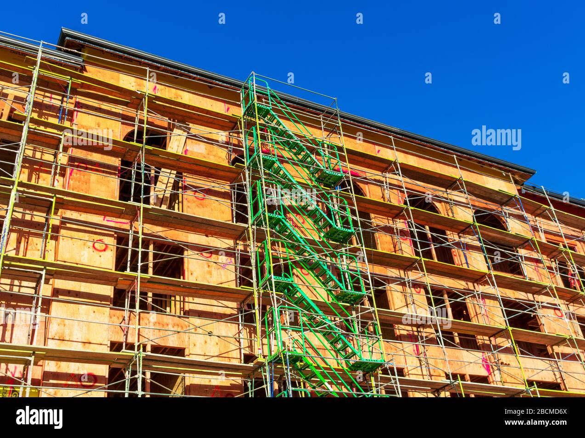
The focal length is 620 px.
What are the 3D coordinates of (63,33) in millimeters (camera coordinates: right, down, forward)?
(-7597, -6174, 20533)

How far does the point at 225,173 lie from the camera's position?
20.5m

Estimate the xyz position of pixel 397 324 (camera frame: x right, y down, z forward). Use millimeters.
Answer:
(3521, 3545, 20850)

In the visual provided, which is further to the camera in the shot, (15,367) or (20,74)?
(20,74)

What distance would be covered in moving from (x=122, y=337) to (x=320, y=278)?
6.84 meters

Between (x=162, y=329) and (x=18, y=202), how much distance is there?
5201 mm

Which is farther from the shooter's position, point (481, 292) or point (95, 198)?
point (481, 292)

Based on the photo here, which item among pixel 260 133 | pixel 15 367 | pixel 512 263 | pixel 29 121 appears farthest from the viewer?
pixel 512 263

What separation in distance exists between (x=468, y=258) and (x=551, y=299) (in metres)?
4.14

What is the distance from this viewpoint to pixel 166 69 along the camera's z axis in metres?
22.0

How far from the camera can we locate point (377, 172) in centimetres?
2499

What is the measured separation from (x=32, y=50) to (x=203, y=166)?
21.3 feet

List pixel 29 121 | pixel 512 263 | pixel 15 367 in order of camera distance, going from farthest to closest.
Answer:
pixel 512 263
pixel 29 121
pixel 15 367

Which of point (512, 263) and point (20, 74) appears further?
point (512, 263)

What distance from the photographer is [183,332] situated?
56.6 feet

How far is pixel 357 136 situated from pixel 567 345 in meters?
11.8

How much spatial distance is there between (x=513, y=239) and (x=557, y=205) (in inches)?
261

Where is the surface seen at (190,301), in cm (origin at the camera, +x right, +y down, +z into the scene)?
(-295, 238, 1782)

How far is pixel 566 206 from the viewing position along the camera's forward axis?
102ft

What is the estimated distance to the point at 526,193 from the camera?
29661mm

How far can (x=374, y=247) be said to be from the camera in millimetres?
24647

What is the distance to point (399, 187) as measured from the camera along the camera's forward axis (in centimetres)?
2501

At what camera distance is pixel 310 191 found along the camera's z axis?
21736mm
